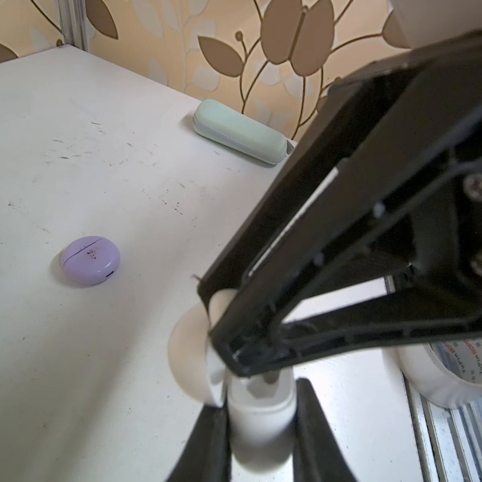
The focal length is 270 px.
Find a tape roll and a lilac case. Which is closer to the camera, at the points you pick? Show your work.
Tape roll: pixel (473, 370), depth ≈ 31.6 cm
Lilac case: pixel (90, 255), depth ≈ 26.3 cm
Comparison: 26.3 < 31.6
Closer to the camera: lilac case
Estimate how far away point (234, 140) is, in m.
0.488
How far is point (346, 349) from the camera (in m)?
0.071
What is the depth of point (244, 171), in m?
0.480
